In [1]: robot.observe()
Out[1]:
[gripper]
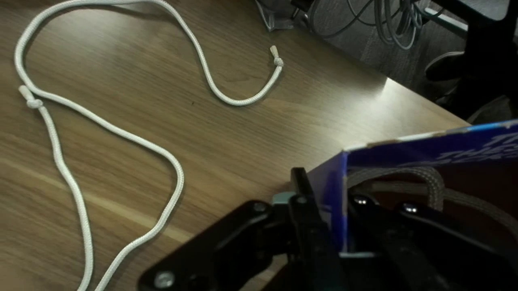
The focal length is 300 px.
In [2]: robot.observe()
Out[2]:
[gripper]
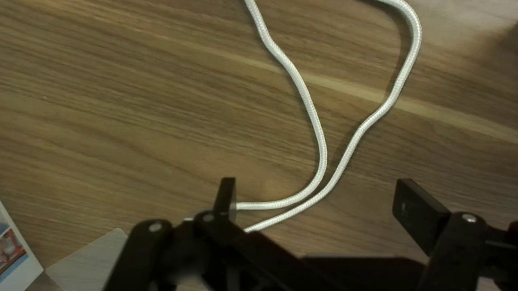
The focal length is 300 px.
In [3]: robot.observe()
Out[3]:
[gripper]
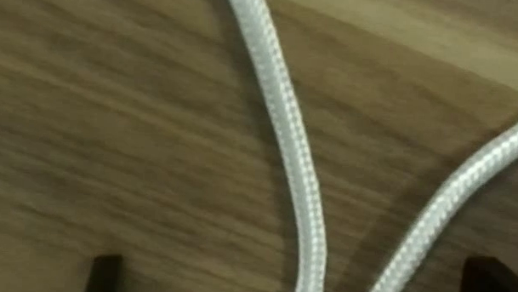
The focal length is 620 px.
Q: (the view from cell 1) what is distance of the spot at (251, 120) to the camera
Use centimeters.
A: 34 centimetres
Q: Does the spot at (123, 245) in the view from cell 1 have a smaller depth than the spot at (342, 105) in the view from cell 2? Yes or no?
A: no
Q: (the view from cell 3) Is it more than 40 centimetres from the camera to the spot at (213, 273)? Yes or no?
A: no
